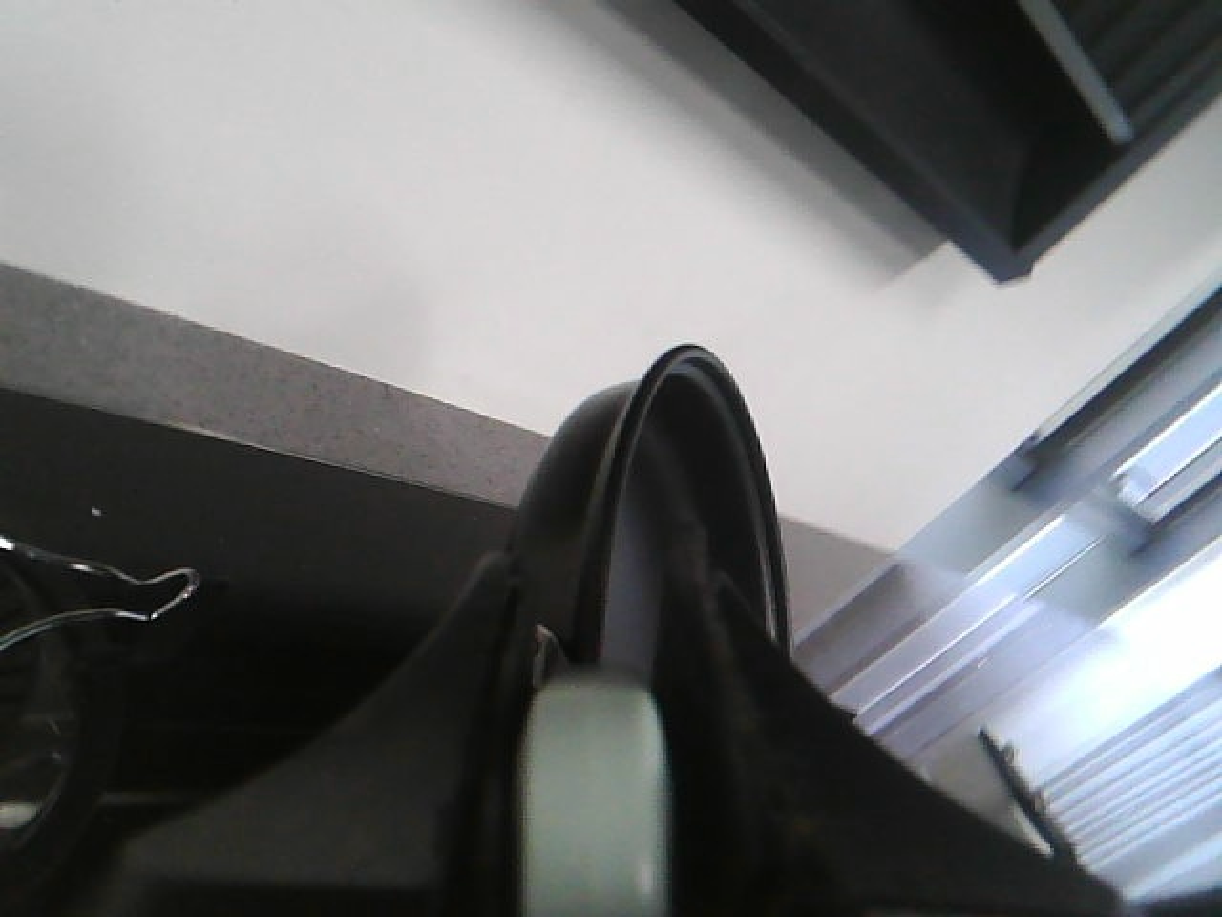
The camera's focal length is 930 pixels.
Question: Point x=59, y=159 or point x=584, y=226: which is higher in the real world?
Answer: point x=584, y=226

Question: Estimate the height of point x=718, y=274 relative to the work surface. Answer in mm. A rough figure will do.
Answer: around 186 mm

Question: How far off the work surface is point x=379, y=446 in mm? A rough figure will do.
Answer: around 0 mm

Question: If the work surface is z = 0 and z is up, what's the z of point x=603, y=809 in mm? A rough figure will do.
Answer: around 259 mm

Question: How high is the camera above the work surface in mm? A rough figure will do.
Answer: around 313 mm

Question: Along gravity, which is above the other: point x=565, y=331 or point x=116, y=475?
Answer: point x=565, y=331

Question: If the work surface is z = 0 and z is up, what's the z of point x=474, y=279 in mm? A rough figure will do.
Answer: around 100 mm

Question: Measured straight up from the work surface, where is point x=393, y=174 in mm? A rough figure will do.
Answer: around 139 mm

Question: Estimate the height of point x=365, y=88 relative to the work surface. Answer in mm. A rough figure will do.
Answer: around 174 mm

